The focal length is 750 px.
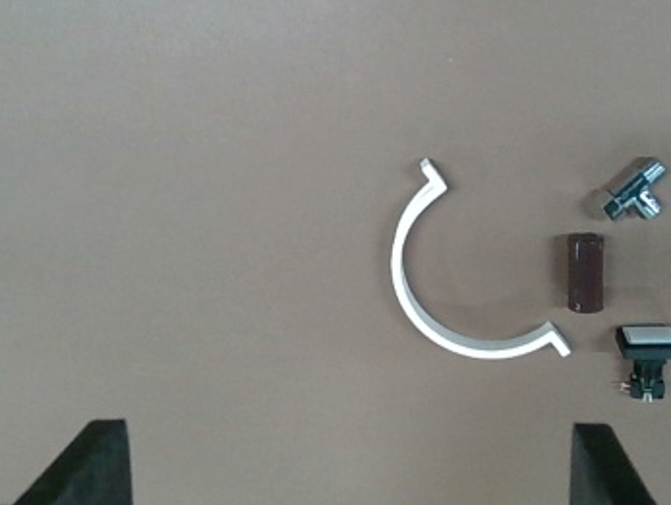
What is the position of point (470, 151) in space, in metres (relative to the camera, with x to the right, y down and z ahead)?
(0.111, -0.082, 0.603)

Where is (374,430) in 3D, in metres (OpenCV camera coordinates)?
(0.035, 0.157, 0.683)

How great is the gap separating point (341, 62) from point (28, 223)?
309 mm

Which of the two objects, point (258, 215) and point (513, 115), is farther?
point (258, 215)

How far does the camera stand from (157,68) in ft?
2.039

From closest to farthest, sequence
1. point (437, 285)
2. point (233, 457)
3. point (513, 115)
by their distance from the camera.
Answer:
point (513, 115) < point (437, 285) < point (233, 457)

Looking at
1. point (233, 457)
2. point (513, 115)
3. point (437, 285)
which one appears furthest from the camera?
point (233, 457)

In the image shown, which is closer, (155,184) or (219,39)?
(219,39)

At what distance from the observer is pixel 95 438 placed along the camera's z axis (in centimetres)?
14.7

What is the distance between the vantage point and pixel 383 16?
58.4 cm

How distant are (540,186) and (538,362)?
154mm

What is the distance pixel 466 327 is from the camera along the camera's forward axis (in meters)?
0.645

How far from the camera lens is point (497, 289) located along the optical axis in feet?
2.072

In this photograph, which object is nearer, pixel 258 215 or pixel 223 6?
pixel 223 6

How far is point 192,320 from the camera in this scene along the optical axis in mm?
678

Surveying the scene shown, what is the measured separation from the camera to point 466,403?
2.177 ft

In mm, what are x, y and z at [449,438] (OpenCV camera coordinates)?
(102, 163, 675)

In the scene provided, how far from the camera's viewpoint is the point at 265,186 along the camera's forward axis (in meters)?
0.636

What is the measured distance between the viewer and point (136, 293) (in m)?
0.679

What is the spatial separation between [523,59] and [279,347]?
0.322 m

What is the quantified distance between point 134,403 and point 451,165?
35.9 centimetres

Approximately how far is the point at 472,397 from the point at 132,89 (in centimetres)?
39.1

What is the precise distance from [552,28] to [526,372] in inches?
11.48
